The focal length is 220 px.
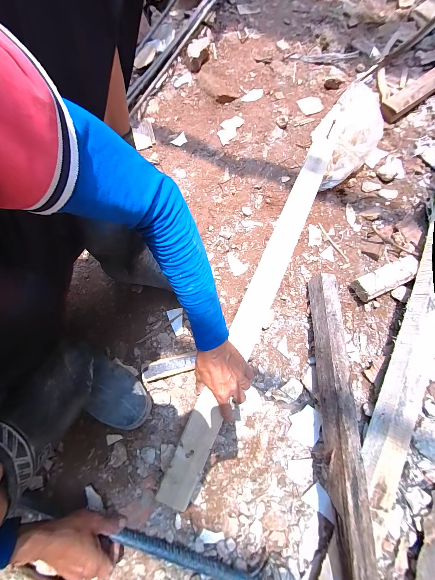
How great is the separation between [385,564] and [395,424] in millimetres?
273

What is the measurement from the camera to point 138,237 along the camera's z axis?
1.229ft

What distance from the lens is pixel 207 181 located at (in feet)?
2.123

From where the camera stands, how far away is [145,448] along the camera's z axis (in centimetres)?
46.7

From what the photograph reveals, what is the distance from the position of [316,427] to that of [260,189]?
59.6 centimetres

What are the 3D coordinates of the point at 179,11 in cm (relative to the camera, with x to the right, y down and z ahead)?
(-15.4, -112.3, 89.3)

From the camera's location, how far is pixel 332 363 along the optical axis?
420 mm

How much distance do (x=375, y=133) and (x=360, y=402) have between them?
26.63 inches

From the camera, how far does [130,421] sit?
1.404ft

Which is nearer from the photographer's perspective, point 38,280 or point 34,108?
point 34,108

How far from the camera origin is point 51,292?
45.4cm

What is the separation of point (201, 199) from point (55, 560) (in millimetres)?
752

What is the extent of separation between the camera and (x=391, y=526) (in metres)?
0.424

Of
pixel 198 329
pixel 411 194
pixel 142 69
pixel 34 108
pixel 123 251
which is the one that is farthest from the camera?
pixel 142 69

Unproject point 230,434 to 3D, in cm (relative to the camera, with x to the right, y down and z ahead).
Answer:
(2.8, 30.5, 46.6)

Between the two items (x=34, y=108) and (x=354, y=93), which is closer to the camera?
(x=34, y=108)

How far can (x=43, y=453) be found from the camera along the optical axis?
234 millimetres

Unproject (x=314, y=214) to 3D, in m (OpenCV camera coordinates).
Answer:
(0.264, -0.206, 0.604)

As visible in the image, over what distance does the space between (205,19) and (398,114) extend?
772 mm

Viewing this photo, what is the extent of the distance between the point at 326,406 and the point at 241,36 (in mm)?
1248

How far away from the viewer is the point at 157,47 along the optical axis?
2.665 ft

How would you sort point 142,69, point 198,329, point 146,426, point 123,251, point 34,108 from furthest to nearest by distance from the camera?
1. point 142,69
2. point 146,426
3. point 123,251
4. point 198,329
5. point 34,108

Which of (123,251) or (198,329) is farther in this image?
(123,251)
